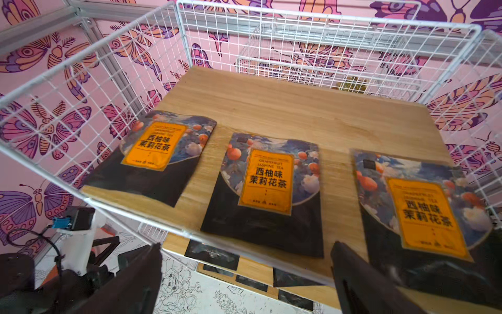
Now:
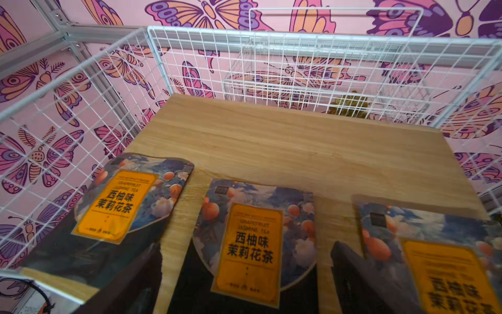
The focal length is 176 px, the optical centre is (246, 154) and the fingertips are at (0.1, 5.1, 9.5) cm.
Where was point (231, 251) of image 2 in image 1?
[252, 180]
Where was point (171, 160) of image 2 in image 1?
[197, 117]
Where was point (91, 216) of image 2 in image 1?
[136, 152]
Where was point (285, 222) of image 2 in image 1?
[296, 162]
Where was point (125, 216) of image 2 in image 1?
[165, 152]
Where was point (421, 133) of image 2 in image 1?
[410, 107]
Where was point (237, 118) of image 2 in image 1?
[251, 88]
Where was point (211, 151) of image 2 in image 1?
[230, 112]
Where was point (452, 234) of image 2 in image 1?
[425, 175]
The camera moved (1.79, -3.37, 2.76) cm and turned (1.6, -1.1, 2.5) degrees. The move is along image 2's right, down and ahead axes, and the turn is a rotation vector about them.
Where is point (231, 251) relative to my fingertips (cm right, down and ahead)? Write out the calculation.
Same point in image 1: (252, 180)
Lens distortion: small
With the camera's turn undone = (252, 180) rotated by (-1.6, 1.1, -2.5) degrees = (257, 185)
Shift in y = 185 - 251 = -66 px
Pixels from centre = 185 - 154 = 31 px
Depth = (focal length × move down - pixels from centre × move ahead) / shift = (176 × (-3.37) - 31 × 2.76) / (-66) = (-593.12 - 85.56) / (-66) = -678.68 / (-66) = 10.3 cm
Right of the camera ≈ -0.9 cm
Down from the camera ≈ 5.3 cm
Offset = (right, down, depth) - fingertips = (-0.9, 5.3, 10.3) - (0.1, 5.1, 9.5) = (-1.0, 0.2, 0.8) cm
Would the fingertips close on that exact spot? maybe
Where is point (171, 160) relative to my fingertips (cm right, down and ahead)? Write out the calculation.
Same point in image 1: (197, 117)
Lens distortion: small, but non-square pixels can throw off triangulation
Depth ≈ 15.6 cm
Right of the camera = (x - centre x) × depth / focal length = (171 - 246) × 15.6 / 176 = -6.6 cm
Down from the camera = (y - centre y) × depth / focal length = (160 - 154) × 15.6 / 176 = 0.5 cm
Offset = (right, down, depth) - fingertips = (-6.6, 0.5, 15.6) - (0.1, 5.1, 9.5) = (-6.7, -4.6, 6.1) cm
Would the fingertips close on that exact spot? no
